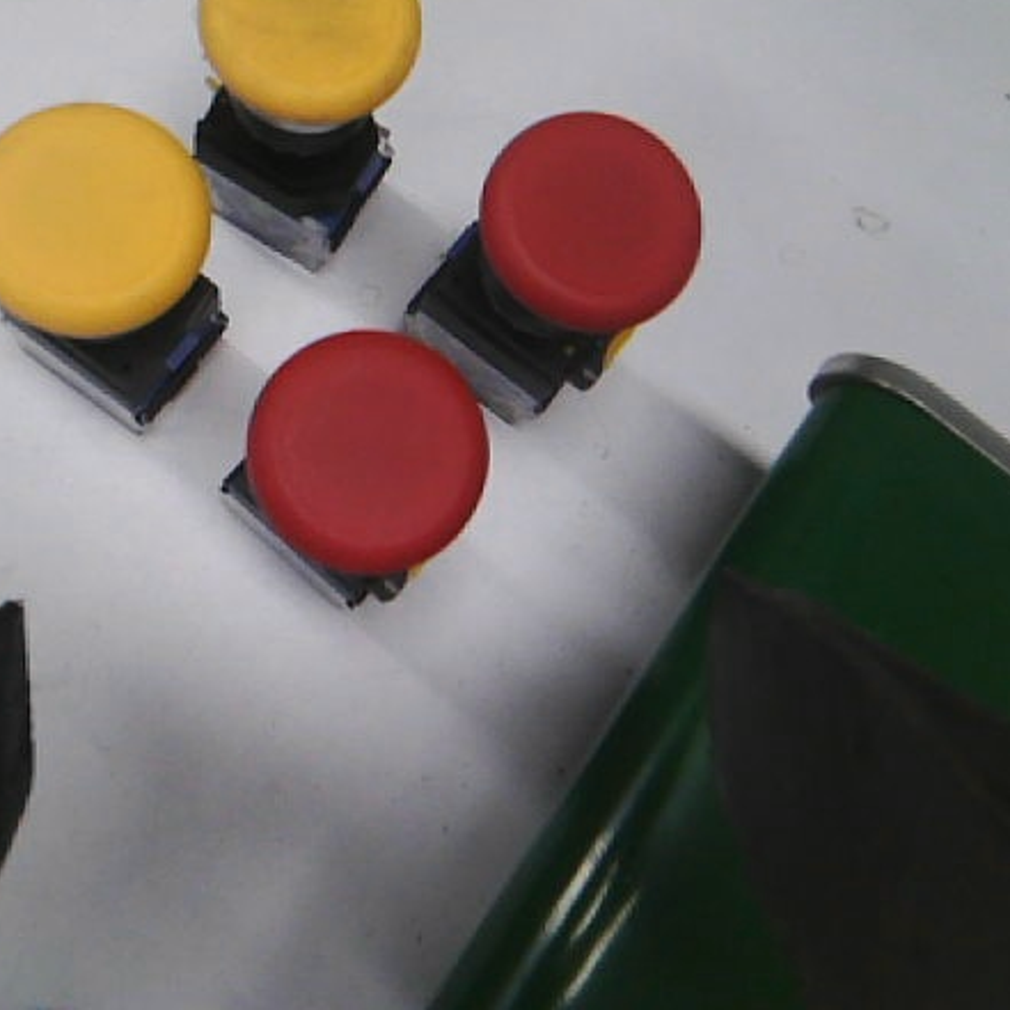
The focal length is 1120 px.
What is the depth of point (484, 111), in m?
0.28
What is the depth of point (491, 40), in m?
0.28
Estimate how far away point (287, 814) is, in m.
0.23
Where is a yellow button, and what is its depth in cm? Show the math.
Position in the image: (88, 202)
Opposite edges: (88, 104), (88, 337)
Span in the image = 337 - 104 = 233 px
Real span ≈ 3.8 cm
Depth = focal length · real span / span in the image = 1120 · 3.8 / 233 = 18.3 cm
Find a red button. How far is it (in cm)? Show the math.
Position in the image: (369, 438)
Opposite edges: (367, 333), (367, 573)
Span in the image = 573 - 333 = 240 px
Real span ≈ 3.8 cm
Depth = focal length · real span / span in the image = 1120 · 3.8 / 240 = 17.7 cm
